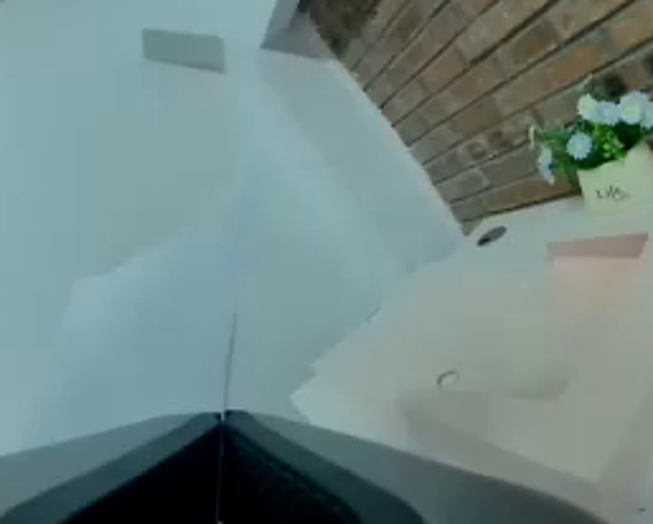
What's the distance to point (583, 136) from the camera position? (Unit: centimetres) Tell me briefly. In this image, the depth of point (583, 136) is roughly 48.8 cm.
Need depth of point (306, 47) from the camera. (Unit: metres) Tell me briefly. The camera is separated from point (306, 47) by 0.895 m.
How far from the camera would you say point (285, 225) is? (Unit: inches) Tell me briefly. Seen from the camera, point (285, 225) lies at a depth of 34.2 in.
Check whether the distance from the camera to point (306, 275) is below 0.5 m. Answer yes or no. no
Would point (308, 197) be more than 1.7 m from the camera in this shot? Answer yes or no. no
